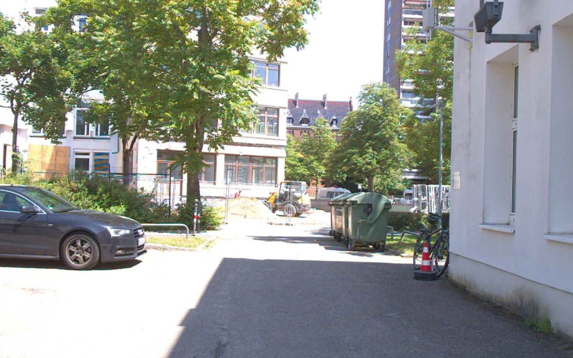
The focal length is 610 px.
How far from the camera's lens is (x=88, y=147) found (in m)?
52.6

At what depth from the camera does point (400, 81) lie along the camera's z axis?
22351 millimetres

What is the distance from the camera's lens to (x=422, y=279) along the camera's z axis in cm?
1035

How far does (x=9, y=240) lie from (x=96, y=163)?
1735 inches

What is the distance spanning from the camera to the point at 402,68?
22435 millimetres

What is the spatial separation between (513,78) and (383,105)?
180 ft

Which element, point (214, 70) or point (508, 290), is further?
point (214, 70)

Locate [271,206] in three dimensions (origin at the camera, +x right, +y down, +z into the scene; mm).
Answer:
(-1119, 1893, 44064)

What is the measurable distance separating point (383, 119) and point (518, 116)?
54.4m

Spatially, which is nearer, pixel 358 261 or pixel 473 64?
pixel 473 64

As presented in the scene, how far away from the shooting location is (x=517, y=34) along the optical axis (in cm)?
715

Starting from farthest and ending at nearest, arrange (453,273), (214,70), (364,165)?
(364,165), (214,70), (453,273)

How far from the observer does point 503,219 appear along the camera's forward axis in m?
8.69

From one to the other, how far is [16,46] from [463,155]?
1534 cm

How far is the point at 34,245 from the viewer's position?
407 inches

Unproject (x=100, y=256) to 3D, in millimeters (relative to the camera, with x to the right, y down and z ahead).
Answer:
(-3195, 1265, 10390)

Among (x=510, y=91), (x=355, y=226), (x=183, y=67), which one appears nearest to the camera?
(x=510, y=91)

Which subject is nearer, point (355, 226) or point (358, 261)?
point (358, 261)

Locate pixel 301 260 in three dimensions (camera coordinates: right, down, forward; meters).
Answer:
(0.31, 1.61, 12.64)

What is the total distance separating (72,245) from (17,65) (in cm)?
1012

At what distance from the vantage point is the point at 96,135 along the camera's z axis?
173ft

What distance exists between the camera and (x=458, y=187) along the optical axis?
1007 cm

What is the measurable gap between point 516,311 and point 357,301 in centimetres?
201
